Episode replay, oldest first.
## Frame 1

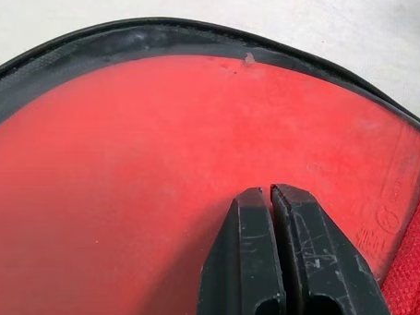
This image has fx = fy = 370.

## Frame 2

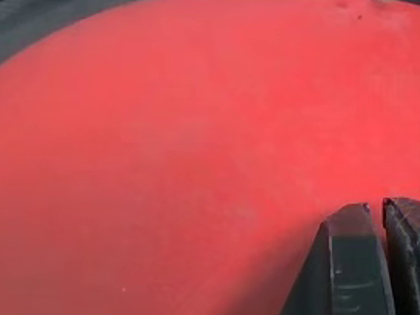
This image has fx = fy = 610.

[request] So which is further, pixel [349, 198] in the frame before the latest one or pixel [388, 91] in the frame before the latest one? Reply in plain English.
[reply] Pixel [388, 91] in the frame before the latest one is more distant.
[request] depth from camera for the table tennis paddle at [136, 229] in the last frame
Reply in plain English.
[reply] Looks like 110 mm.
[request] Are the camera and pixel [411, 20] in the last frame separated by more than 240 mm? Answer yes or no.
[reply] no
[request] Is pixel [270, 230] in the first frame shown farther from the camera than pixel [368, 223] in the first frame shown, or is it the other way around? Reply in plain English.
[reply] Pixel [368, 223] in the first frame shown is the farther one.
